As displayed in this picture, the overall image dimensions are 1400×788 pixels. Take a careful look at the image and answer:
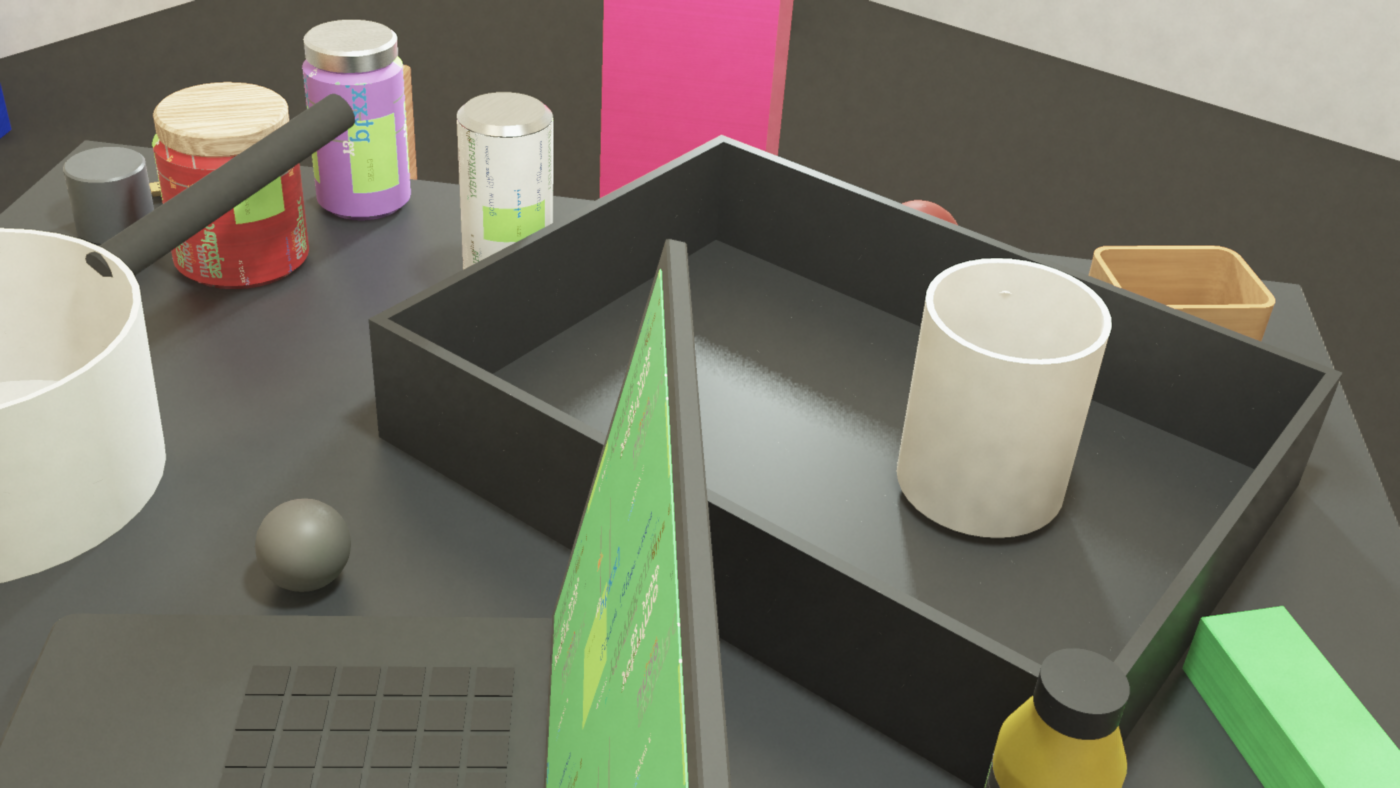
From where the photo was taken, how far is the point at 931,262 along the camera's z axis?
0.853 metres

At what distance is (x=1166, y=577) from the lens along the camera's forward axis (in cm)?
70.3

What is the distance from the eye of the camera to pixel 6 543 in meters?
0.645

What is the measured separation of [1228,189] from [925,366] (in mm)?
2638

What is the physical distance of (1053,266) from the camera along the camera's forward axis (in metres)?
0.805

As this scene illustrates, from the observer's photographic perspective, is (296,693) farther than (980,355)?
No

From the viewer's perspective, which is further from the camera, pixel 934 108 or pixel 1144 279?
pixel 934 108

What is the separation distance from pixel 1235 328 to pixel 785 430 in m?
0.278

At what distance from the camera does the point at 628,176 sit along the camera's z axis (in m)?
2.054

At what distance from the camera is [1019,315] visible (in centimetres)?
72.7

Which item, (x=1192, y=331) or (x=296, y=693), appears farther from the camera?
(x=1192, y=331)

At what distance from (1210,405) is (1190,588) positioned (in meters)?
0.212

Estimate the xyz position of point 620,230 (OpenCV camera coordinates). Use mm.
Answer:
(-48, -99, 857)

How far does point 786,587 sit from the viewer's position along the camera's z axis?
61.1 cm

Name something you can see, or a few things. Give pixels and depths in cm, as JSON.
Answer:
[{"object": "can", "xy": [503, 171], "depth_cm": 78.5}]

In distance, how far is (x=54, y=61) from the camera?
127.64 inches

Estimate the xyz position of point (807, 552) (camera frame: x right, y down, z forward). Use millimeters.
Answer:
(45, 66, 594)

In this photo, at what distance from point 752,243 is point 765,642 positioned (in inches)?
14.36
